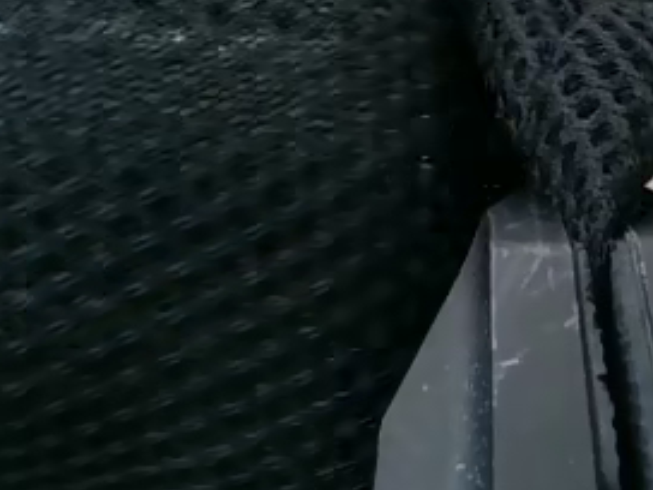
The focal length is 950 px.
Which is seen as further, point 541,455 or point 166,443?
point 166,443

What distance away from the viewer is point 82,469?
0.097m

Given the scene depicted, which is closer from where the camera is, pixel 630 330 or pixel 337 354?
pixel 630 330

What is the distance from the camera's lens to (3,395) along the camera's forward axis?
0.101 meters

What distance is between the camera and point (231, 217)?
0.297 feet

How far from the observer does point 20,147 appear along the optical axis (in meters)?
0.105

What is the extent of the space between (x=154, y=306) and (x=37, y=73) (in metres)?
0.034

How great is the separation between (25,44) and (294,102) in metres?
0.035

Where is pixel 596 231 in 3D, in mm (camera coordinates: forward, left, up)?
(72, -21, 1)

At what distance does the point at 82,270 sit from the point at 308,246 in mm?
21

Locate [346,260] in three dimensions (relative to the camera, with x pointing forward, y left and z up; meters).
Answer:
(0.091, -0.002, -0.001)

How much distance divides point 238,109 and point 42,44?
1.17 inches

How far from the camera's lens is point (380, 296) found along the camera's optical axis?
3.58 inches

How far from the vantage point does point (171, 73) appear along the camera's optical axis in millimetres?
95

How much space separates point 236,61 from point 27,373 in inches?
1.42

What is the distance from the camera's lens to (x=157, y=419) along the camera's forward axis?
94 mm

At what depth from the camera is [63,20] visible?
0.109 metres

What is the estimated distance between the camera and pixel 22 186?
104 millimetres

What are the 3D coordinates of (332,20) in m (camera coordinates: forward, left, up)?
(0.098, -0.001, 0.023)
